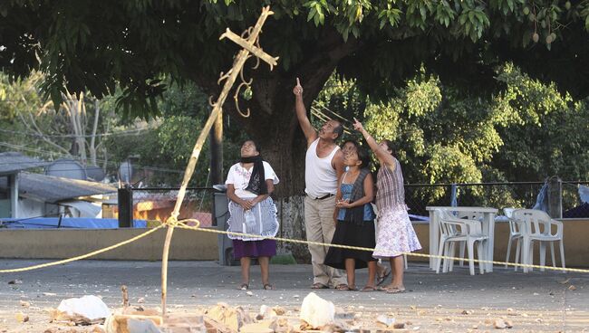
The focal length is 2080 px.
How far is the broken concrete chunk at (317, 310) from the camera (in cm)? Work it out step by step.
Edge pixels: (299, 310), (335, 310)
Physical size ≈ 25.3 cm
Size in the image = 335 − 299 = 36 px
Depth = focal length × physical size / size in the image = 2080 × 25.3 / 36 = 1461.8 cm
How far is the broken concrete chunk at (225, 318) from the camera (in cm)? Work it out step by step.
Edge pixels: (204, 312), (252, 321)
Physical size ≈ 34.7 cm
Size in the image = √((252 − 204)² + (321 − 312)²) = 49 px
Depth = focal length × physical size / size in the image = 2080 × 34.7 / 49 = 1473.0 cm
